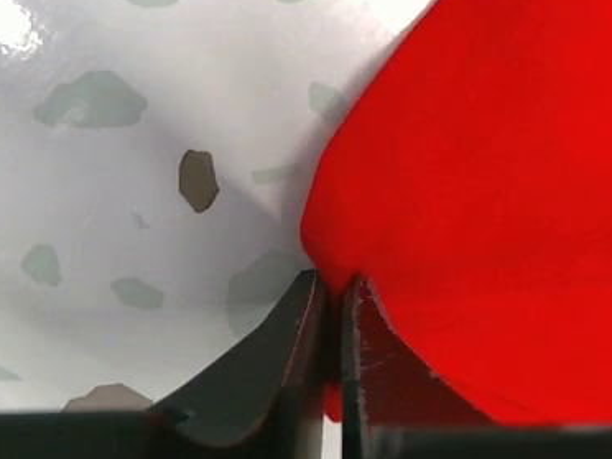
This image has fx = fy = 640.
When you look at this photo, can you tell me which of the two, pixel <97, 178> or pixel <193, 425>, is positioned farther away from the camera that took it? Of pixel <97, 178> and pixel <193, 425>, the one with the larger depth is pixel <97, 178>.
What is the distance between the camera and pixel <301, 254>? A rough figure will do. As far as I can tell, pixel <301, 254> is 149 mm from the camera.
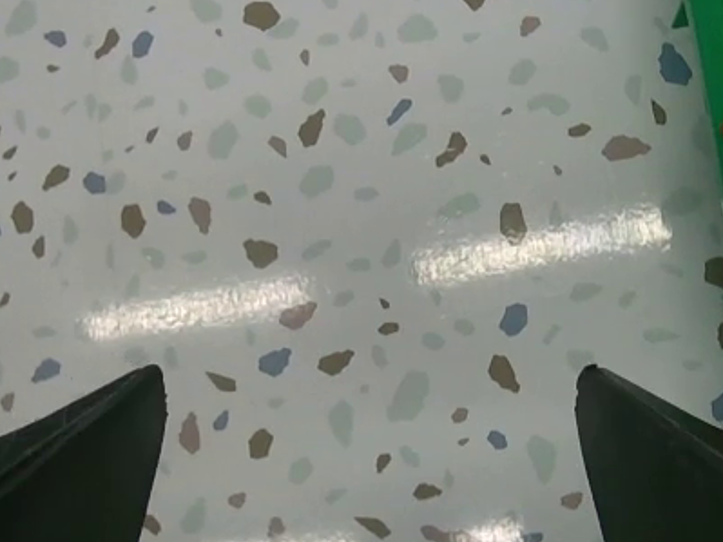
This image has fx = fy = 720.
When you look at this photo, can you tell me which of the two, pixel <236, 290> or pixel <129, 495>, is positioned farther away from the camera that took it? Of pixel <236, 290> and pixel <129, 495>, the one with the larger depth is pixel <236, 290>.
What is the distance between the camera and pixel <703, 4>? A rough figure will do. As far as I can tell, pixel <703, 4> is 268 mm from the camera.
